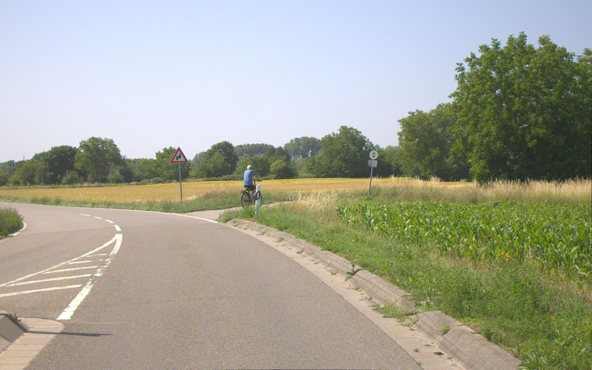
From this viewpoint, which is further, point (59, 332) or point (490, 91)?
point (490, 91)

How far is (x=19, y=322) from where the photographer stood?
980cm

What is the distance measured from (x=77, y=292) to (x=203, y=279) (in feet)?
7.02

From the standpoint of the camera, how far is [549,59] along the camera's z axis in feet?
223

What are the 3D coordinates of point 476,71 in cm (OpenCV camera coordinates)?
(1247, -747, 7204)

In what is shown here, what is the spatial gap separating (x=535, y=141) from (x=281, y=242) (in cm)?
5167

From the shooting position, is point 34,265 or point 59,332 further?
point 34,265

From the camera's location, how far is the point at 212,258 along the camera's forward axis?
18.3 m

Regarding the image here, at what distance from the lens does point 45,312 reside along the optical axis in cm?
1130

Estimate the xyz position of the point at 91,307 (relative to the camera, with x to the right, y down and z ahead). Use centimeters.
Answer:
(-224, 139, 1168)

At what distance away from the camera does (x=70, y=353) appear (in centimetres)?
868

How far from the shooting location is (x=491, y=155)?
6937 cm

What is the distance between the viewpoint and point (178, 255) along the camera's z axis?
62.8 feet

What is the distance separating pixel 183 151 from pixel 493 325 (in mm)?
40780

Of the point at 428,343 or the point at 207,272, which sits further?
the point at 207,272

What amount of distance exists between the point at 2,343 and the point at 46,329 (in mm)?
1342

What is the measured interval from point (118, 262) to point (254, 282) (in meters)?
4.31

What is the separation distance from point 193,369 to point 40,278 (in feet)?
25.5

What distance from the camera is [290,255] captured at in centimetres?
1885

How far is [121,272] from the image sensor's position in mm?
15921

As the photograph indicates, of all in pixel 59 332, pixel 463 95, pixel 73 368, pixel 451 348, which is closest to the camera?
pixel 73 368

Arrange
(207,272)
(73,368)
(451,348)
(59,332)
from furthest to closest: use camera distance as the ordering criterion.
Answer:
(207,272)
(59,332)
(451,348)
(73,368)

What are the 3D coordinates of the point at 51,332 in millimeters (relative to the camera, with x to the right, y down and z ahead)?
(-2248, 1396, 9809)
